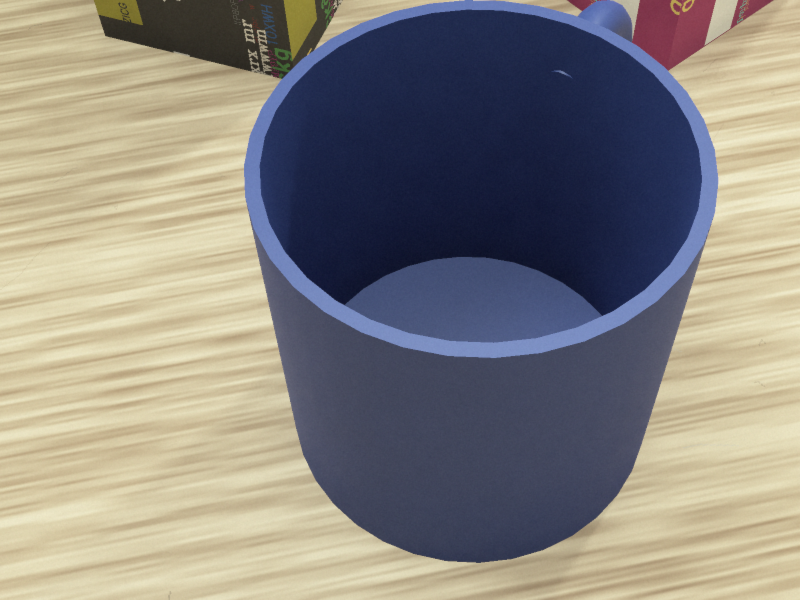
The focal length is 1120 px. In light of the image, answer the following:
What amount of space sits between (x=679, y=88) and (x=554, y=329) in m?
0.09

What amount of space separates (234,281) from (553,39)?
0.386ft

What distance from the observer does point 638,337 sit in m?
0.20

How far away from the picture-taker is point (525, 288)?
0.988ft

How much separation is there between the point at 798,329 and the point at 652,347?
104 millimetres

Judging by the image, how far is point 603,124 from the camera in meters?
0.25

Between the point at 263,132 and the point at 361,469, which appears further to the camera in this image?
the point at 361,469

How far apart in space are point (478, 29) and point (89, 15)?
0.602 feet

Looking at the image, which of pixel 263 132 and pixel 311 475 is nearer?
pixel 263 132

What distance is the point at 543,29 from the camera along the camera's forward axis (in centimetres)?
23.7

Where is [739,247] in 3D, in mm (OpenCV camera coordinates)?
(94, -15, 312)

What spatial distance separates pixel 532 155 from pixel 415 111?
31mm

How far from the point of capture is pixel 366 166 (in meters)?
0.27

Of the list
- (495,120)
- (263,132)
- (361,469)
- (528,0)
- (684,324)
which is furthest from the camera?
(528,0)

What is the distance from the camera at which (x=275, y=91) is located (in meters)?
0.23

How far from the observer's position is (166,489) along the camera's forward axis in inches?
10.83

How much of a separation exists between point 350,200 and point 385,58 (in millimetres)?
41

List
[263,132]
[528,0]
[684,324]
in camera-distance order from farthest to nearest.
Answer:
[528,0]
[684,324]
[263,132]

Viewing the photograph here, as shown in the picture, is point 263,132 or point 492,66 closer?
point 263,132

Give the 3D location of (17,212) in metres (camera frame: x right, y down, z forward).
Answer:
(-0.111, -0.025, 0.327)

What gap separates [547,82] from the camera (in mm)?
249

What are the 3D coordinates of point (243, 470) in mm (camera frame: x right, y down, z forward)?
(-39, 42, 277)

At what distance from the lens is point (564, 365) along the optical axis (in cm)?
19.4
